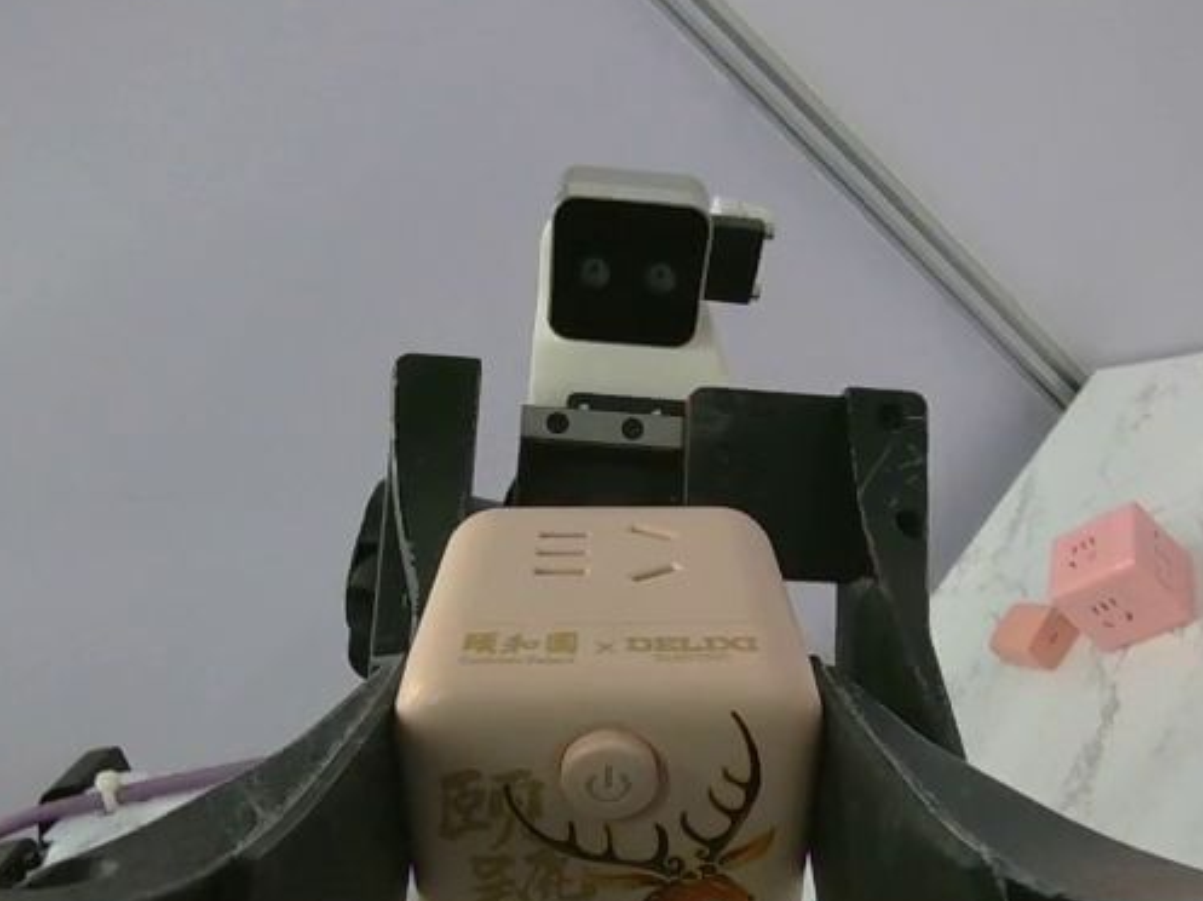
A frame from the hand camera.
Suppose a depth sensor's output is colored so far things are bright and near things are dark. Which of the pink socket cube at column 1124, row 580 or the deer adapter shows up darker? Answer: the deer adapter
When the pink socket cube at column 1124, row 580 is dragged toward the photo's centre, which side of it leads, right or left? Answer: left
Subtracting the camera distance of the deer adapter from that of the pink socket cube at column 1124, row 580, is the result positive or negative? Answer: positive
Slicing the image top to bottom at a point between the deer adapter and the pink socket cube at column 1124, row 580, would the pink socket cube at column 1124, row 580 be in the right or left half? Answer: right
